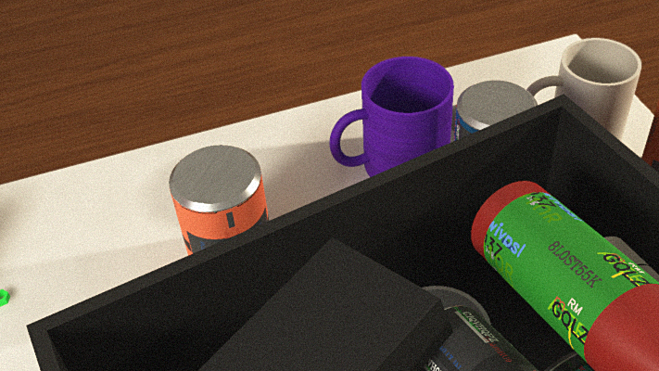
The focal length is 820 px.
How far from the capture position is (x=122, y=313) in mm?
505

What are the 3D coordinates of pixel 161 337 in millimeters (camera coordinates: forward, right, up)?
(538, -110, -99)

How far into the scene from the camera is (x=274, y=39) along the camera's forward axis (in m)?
2.432

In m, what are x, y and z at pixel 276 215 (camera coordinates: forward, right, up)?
(0.763, -0.049, -0.028)

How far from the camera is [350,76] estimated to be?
2.290 meters

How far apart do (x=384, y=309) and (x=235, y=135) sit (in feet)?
1.330

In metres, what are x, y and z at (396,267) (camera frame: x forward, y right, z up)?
(0.622, 0.050, -0.062)

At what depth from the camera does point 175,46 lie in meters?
2.434

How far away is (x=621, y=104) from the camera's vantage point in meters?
0.746

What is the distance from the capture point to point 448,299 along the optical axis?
59.2 cm

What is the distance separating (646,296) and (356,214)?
0.194 m

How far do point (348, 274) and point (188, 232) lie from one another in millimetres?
198

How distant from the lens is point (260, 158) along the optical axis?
0.818m

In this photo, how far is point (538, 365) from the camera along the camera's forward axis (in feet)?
2.090

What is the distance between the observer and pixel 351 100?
0.871 metres

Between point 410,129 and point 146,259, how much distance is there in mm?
262
